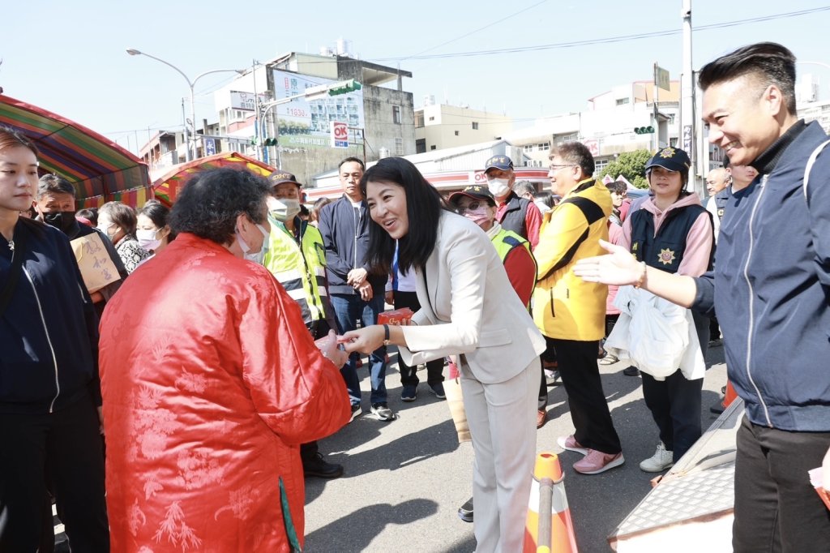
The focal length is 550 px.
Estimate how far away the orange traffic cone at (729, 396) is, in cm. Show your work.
Endpoints: (730, 381), (724, 409)
Actual size ≈ 21.8 cm
Size in the image = √((730 − 724)² + (409 − 381)²) = 29 px
Distance = focal length × actual size / size in the image = 550 × 21.8 / 29 = 413.4 cm
